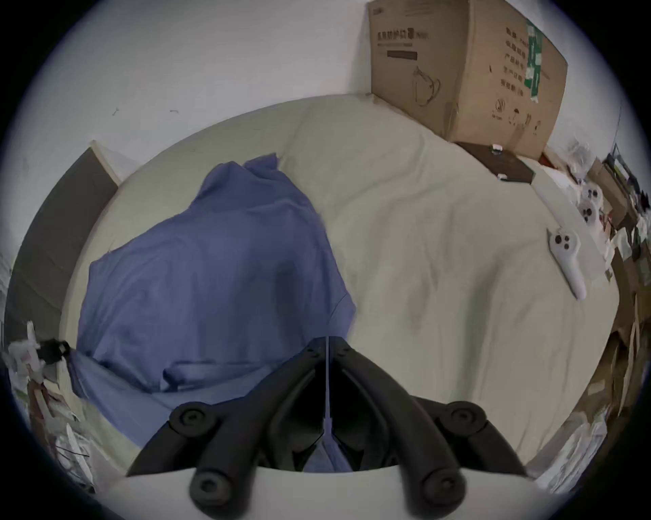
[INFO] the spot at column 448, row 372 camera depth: 130 millimeters
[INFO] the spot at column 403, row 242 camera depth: 206 millimeters
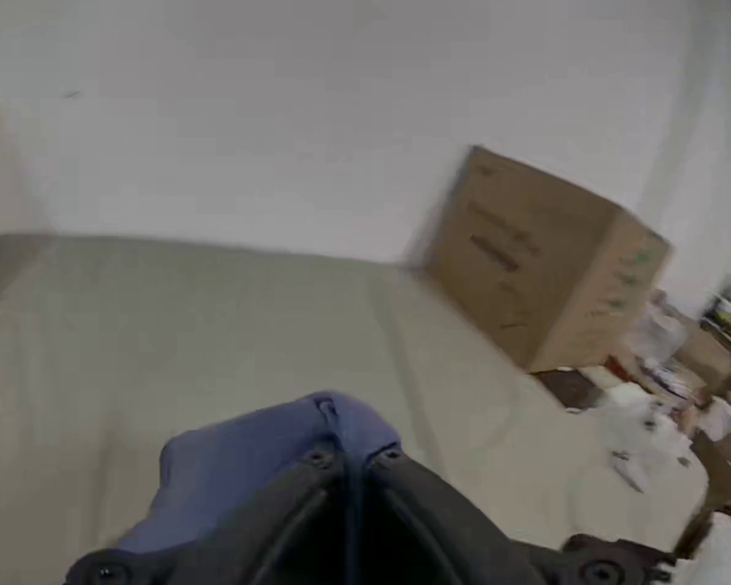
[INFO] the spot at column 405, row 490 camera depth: 75 millimeters
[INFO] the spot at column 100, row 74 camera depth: 593 millimeters
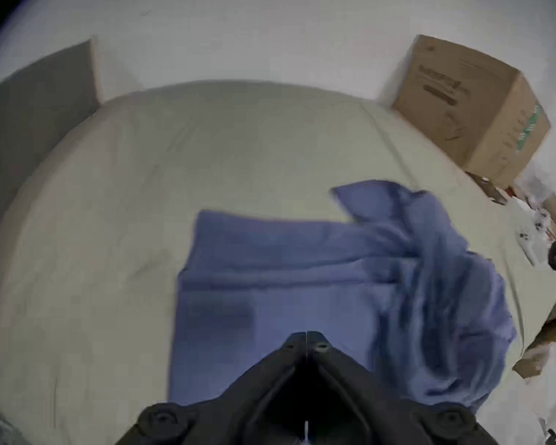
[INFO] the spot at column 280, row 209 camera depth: 263 millimeters
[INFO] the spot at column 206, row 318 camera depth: 168 millimeters
